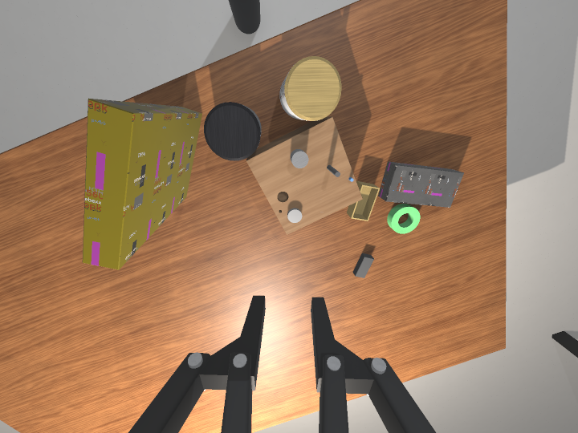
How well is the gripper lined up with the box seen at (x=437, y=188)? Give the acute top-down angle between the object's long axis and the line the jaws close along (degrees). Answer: 6 deg.
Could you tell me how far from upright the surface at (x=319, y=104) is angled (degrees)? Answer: 90 deg.
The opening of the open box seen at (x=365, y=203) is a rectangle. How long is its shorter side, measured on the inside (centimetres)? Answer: 3 centimeters.
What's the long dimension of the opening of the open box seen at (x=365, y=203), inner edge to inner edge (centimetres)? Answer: 6 centimeters.
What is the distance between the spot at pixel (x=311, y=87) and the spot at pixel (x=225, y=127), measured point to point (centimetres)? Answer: 12 centimeters.
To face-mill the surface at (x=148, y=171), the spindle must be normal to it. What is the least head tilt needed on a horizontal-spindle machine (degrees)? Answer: 0 deg.
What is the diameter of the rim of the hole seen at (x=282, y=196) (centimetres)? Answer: 2 centimeters.
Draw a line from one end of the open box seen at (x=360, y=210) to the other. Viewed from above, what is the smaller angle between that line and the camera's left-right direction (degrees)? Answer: 78 deg.
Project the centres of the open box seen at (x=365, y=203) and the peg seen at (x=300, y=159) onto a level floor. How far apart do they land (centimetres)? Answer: 17 centimeters.
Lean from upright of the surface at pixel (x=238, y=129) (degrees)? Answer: 90 deg.
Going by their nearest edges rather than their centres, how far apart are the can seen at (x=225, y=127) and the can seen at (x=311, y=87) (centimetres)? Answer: 4 centimeters.
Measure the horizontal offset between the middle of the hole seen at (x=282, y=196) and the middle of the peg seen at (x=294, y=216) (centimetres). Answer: 4 centimeters.
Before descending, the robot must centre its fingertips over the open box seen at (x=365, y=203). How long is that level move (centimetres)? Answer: 20 centimeters.
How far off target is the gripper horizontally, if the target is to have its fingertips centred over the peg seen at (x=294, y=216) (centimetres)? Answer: 9 centimeters.
